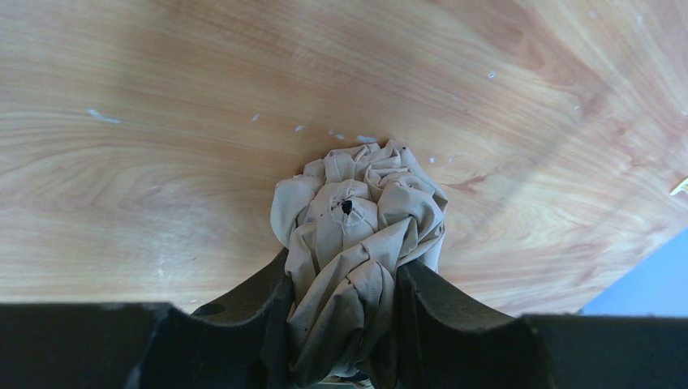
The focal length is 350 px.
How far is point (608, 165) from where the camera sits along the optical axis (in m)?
0.232

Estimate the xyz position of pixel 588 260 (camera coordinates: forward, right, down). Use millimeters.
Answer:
(382, 262, 69)

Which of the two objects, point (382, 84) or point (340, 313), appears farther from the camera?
point (382, 84)

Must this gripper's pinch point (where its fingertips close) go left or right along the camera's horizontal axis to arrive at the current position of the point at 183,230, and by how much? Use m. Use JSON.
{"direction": "left", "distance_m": 0.057}

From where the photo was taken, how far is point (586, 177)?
0.752 ft

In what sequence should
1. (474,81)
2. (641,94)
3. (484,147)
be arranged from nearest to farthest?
(474,81) < (484,147) < (641,94)

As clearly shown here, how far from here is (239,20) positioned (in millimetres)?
84

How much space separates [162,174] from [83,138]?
0.070ft

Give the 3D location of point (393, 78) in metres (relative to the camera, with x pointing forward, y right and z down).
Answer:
(0.114, 0.014, -0.039)

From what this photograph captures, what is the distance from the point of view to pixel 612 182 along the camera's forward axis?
25.4cm

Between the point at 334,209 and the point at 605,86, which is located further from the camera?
the point at 605,86

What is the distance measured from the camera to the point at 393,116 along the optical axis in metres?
0.125

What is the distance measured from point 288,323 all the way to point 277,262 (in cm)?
2.2

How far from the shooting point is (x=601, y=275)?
1.522 ft

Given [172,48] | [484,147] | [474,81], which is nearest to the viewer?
[172,48]

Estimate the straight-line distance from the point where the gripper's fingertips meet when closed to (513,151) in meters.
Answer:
0.094

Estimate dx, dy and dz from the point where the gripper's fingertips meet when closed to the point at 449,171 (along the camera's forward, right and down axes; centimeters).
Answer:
(1.2, 4.7, -3.0)

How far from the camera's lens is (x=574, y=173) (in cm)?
21.8

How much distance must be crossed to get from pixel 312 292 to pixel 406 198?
0.039 metres

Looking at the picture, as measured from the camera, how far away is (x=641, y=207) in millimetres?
326

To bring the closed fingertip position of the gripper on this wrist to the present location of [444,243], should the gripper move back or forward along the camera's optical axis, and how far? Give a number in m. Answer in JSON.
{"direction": "forward", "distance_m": 0.060}

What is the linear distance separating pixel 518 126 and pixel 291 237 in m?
0.117

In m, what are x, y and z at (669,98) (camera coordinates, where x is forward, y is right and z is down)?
(0.202, 0.186, -0.058)

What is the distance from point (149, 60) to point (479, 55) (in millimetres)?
102

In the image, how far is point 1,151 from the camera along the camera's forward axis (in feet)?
0.270

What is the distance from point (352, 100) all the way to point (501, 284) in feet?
0.854

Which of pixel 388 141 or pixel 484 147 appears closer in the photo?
pixel 388 141
